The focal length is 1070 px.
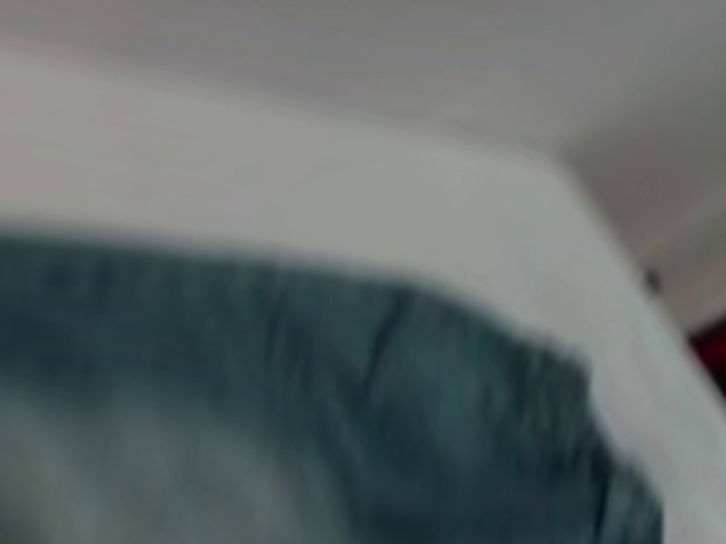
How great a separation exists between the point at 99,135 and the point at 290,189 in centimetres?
10.6

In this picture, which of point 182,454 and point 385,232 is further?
point 385,232

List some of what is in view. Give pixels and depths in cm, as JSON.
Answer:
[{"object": "denim", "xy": [214, 460], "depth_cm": 36.6}]

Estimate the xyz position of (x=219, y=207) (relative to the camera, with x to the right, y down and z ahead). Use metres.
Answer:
(-0.061, -0.027, 0.456)

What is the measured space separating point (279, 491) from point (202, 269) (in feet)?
0.289

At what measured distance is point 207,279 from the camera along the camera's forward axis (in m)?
0.406

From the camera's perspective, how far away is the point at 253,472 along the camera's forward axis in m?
0.377

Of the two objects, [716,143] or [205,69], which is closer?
[205,69]

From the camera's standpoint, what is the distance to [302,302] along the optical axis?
44.4 cm

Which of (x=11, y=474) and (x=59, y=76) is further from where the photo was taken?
(x=59, y=76)

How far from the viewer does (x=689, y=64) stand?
0.764 m

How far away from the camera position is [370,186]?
567 millimetres

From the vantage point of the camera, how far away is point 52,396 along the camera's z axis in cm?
32.5

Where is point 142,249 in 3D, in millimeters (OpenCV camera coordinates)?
(-80, -8, 390)

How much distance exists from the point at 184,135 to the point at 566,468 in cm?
23.1

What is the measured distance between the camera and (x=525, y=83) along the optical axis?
673mm

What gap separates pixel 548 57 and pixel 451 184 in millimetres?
102

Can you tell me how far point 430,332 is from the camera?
501mm
